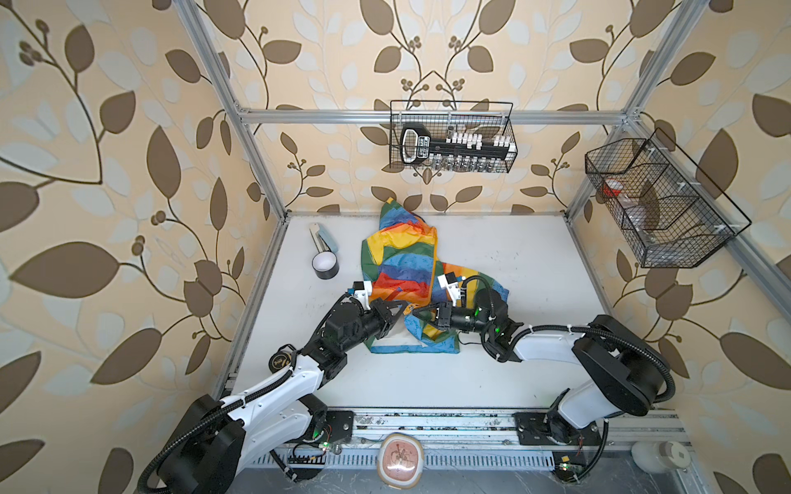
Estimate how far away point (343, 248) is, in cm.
111.3
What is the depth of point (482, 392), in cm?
82.1
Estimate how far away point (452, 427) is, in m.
0.769
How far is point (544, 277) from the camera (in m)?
1.041
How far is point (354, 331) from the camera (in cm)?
64.9
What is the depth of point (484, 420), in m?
0.773
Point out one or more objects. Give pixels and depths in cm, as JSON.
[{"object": "black tape roll", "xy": [325, 264], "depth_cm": 107.7}]
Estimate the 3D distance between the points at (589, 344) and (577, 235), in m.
0.869
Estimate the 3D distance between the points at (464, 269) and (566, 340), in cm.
54.8
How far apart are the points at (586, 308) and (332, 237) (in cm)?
90.5
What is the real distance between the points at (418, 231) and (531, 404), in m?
0.631
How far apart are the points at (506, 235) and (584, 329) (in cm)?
73.0
